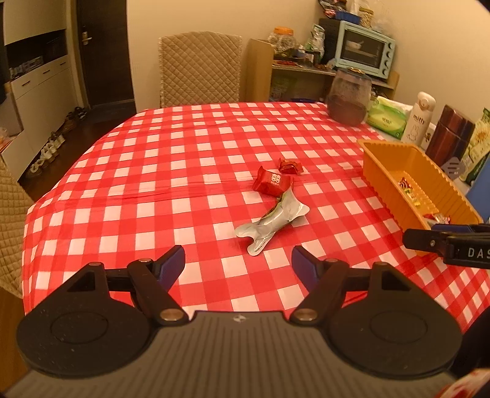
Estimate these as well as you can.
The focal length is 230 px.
<question>From the red packet at (272, 181), how far is the orange tray at (385, 178)?</question>
<answer>20.2 centimeters</answer>
<question>I'd like to know the distance between the quilted chair at (198, 68) and the silver pouch at (272, 222).</question>
<answer>104.1 centimeters</answer>
<question>How long is the red packet at (272, 181), as best you can tell?</question>
<answer>5.5 centimeters</answer>
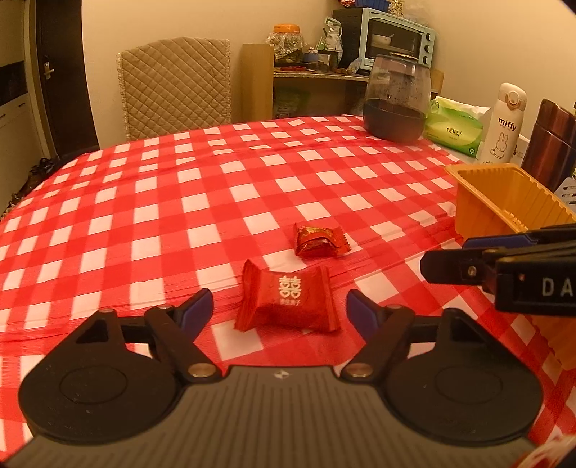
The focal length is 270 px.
<question>From the quilted chair at (176, 87), how far is the green tissue pack at (454, 126)?</question>
<answer>90.1 centimeters</answer>
<question>I'd like to know the distance between the checked tablecloth at (216, 202) and the smaller shiny red candy at (318, 241).</question>
<answer>12.2 centimeters</answer>
